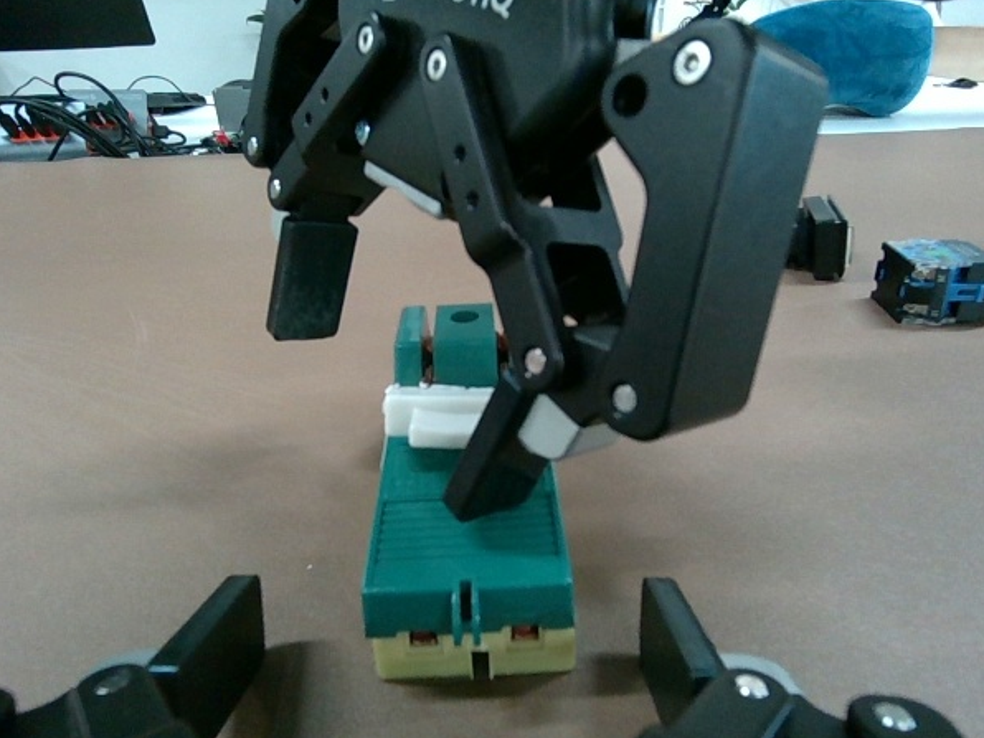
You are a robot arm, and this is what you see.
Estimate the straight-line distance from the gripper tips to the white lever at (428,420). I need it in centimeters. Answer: 5.2cm
